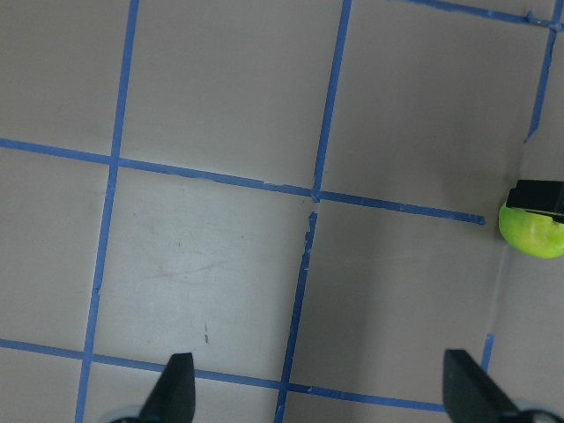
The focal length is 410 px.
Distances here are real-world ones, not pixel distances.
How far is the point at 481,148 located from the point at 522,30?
0.14 metres

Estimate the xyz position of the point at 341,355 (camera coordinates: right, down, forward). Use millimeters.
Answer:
(70, 173, 498)

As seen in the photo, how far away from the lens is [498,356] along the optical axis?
0.50 meters

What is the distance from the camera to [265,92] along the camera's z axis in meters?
0.47

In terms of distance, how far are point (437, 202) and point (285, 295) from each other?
213mm

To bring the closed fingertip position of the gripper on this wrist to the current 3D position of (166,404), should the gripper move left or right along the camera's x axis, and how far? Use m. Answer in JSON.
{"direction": "left", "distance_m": 0.045}

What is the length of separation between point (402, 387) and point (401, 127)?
0.32m

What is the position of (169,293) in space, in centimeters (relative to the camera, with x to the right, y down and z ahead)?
(-13.7, 9.5, 48.9)

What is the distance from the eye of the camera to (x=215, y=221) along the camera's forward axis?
0.48 meters

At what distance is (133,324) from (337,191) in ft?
0.96

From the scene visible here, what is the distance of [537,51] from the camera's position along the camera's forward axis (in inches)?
18.63

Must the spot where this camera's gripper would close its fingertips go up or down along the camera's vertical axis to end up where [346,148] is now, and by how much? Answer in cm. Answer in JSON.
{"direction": "up", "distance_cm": 13.3}

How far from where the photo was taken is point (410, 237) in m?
0.49

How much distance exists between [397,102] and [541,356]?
0.36 m

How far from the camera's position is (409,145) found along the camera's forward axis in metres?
0.48

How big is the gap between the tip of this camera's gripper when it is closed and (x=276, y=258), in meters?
0.33

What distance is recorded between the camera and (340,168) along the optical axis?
0.48 m

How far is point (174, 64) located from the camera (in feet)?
1.54

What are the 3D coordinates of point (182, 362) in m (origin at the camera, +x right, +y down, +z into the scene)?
(-0.034, 0.050, 0.137)

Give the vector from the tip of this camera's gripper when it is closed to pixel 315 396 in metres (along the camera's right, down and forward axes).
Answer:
(0.025, 0.167, 0.340)

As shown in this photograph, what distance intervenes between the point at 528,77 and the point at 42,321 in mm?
642

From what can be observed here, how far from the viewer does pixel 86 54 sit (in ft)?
1.53
